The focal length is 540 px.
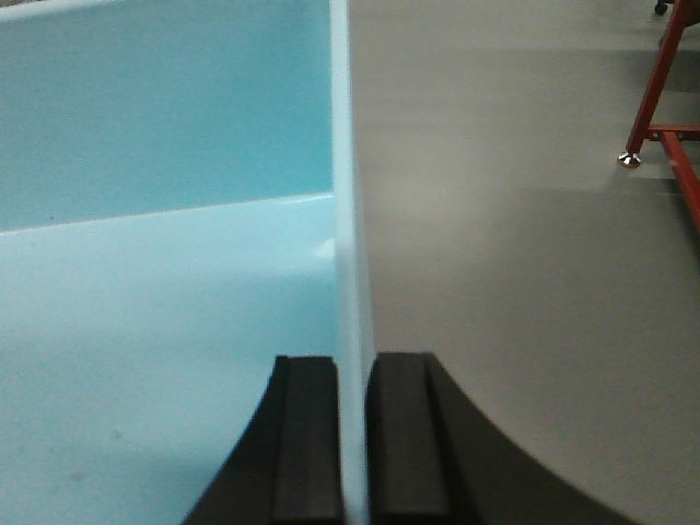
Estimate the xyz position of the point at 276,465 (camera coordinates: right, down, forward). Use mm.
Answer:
(-12, 34, 84)

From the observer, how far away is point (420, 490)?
71mm

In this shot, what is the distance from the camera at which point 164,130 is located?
0.828 feet

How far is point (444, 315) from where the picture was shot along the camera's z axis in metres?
1.483

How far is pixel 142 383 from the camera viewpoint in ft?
0.831

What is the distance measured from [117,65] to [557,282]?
148.3 centimetres

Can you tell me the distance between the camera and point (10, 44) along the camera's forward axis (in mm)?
226

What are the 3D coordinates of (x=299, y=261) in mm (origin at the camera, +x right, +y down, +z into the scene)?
(-24, 7, 245)

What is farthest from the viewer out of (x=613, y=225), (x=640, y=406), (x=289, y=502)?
(x=613, y=225)

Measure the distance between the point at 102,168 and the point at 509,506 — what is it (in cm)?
23.5

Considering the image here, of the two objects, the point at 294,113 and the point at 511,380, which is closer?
the point at 294,113

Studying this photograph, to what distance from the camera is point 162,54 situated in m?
0.243

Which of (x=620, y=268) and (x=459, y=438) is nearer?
(x=459, y=438)

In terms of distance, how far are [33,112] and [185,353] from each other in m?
0.134

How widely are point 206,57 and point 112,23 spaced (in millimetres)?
41

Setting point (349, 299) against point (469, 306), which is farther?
point (469, 306)

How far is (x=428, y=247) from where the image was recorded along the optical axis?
5.280 feet

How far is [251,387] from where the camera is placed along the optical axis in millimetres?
257

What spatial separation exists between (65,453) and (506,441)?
229 mm

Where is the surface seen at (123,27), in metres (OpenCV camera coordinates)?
(-0.099, -0.095, 0.236)

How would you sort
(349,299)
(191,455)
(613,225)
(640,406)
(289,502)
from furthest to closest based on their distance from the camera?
(613,225) > (640,406) > (191,455) > (349,299) > (289,502)

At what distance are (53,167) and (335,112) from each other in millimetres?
156

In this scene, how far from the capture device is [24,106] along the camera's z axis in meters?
0.254
